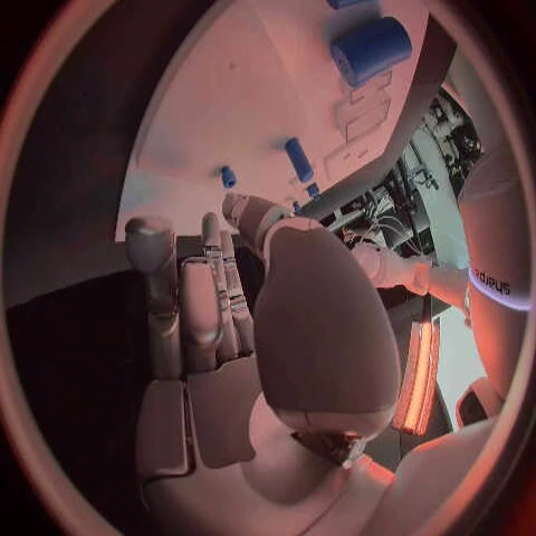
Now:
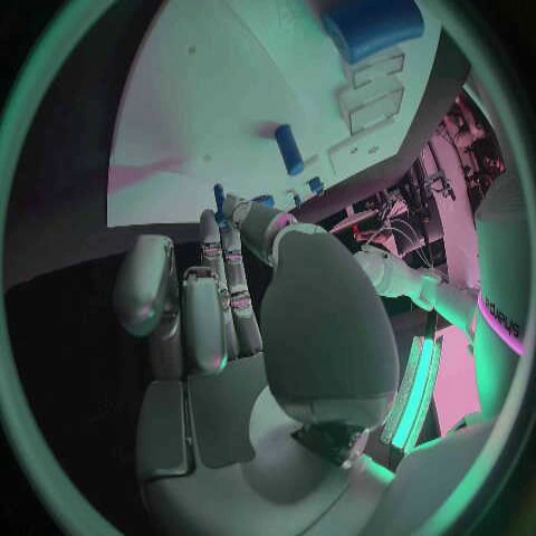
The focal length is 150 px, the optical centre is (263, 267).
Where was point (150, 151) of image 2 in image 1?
[170, 161]
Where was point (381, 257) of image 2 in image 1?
[374, 250]
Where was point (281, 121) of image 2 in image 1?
[290, 134]
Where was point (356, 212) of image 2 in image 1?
[344, 214]
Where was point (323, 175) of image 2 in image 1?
[319, 181]
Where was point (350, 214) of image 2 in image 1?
[338, 217]
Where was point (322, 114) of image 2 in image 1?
[322, 127]
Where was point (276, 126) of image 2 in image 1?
[286, 140]
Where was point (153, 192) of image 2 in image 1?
[165, 205]
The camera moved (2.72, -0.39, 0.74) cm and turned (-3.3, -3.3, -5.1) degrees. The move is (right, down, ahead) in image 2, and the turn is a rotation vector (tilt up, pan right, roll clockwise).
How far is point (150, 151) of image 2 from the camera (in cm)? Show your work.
Same point in image 1: (170, 161)
Lens distortion: too large to triangulate
Depth by eye ≈ 8.0 cm
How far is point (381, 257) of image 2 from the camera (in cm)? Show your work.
Same point in image 1: (374, 250)
Lens distortion: too large to triangulate
Depth by eye ≈ 34.2 cm
